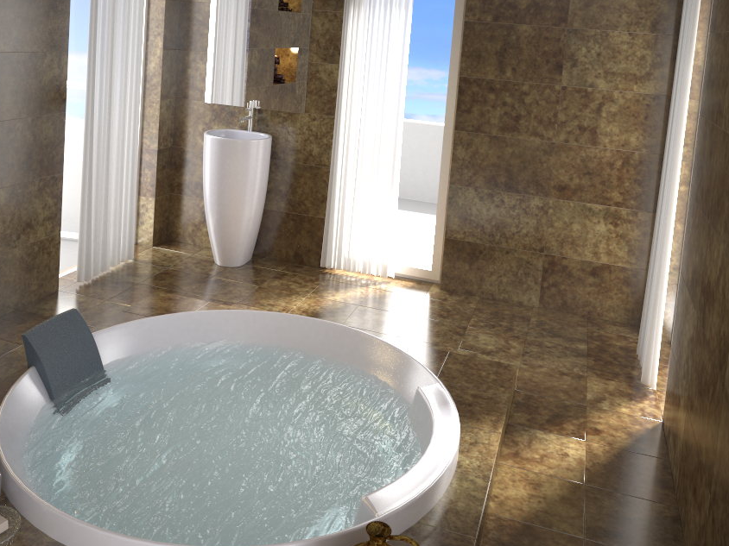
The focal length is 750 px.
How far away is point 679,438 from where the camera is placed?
319 cm

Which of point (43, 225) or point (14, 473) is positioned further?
point (43, 225)

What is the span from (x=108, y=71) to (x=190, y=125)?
99 centimetres

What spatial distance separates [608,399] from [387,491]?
164 centimetres

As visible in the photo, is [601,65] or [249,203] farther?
[249,203]

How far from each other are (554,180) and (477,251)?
0.68m

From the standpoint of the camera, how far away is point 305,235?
5.31 m

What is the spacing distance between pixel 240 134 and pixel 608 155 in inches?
96.6

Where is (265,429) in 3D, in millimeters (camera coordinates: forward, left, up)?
(3180, 394, -601)

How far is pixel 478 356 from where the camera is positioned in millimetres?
4201

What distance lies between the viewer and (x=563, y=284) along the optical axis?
488cm

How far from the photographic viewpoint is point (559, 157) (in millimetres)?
4650

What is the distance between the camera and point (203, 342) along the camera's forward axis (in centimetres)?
387

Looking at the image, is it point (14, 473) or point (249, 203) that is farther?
point (249, 203)

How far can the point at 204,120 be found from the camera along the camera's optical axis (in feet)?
17.3

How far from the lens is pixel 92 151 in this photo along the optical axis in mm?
4440

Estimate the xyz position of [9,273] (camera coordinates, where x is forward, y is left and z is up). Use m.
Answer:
(4.11, 1.92, 0.00)

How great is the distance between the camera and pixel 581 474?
3249mm

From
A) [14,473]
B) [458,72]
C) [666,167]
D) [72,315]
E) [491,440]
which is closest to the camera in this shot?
[14,473]

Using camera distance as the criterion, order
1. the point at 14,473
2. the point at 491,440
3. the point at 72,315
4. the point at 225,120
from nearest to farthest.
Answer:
1. the point at 14,473
2. the point at 491,440
3. the point at 72,315
4. the point at 225,120

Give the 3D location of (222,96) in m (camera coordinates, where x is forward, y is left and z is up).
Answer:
(5.18, 1.02, 1.24)

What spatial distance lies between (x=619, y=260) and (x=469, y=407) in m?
1.85

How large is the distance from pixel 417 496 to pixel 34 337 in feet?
5.59
